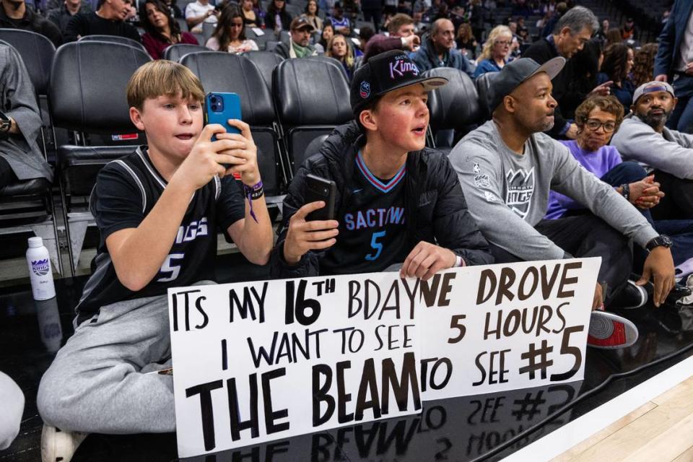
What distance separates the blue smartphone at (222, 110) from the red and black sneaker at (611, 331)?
around 134 centimeters
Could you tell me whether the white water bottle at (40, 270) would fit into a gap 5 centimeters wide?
no
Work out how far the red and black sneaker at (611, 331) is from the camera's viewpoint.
around 201 centimeters
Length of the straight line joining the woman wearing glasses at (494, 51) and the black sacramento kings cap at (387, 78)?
around 302 centimeters
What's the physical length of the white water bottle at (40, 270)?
around 23 centimeters
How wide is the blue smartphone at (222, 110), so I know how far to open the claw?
around 9 centimeters
